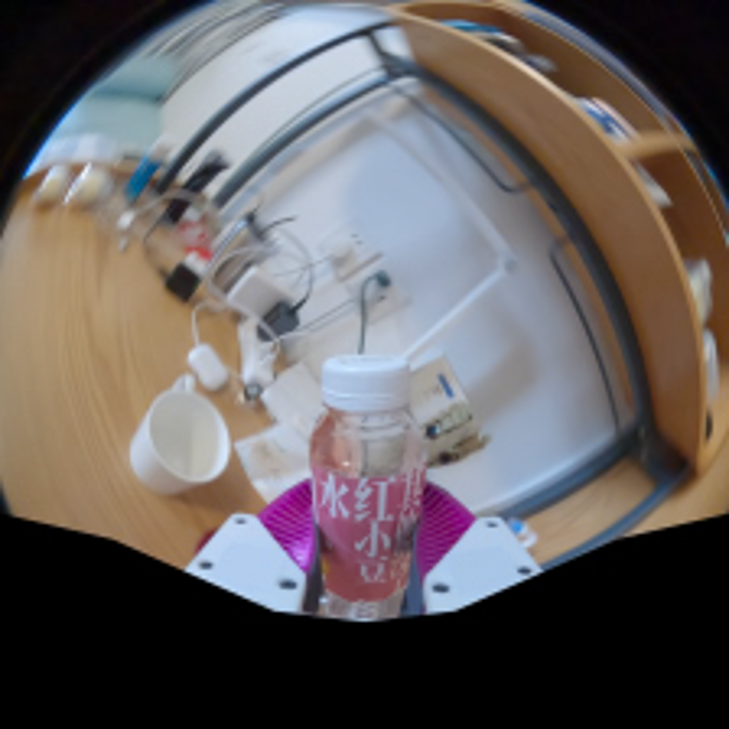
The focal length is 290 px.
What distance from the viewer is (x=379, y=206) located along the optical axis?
43.0 centimetres

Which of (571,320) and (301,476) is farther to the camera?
(571,320)

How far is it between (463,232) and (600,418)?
0.412 meters

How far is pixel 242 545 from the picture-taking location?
80 mm

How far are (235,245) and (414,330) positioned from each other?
30.4 centimetres

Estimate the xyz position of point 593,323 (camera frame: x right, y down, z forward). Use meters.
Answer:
(0.380, -0.066, 0.354)

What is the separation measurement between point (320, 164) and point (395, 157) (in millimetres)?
145

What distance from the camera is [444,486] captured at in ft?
1.582

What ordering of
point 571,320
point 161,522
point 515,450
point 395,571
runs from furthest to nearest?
1. point 515,450
2. point 571,320
3. point 161,522
4. point 395,571

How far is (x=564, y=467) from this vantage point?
40.5 cm

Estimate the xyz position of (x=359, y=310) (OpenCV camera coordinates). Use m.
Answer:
(-0.010, -0.088, 0.469)

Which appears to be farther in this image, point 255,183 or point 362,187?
point 255,183

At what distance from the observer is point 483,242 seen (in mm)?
395

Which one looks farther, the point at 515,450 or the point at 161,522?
the point at 515,450

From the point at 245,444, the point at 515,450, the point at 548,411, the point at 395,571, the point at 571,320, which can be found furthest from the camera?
the point at 515,450

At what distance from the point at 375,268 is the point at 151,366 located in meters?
0.361

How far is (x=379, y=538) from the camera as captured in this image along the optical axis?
9.8cm

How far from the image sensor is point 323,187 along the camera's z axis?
0.449 meters

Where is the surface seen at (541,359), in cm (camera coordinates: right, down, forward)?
(28.7, -0.6, 40.0)

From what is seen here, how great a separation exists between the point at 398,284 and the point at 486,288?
14.8 cm

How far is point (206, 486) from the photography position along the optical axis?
24.7 centimetres

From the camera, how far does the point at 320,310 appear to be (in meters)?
0.490

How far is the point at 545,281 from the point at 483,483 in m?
0.369
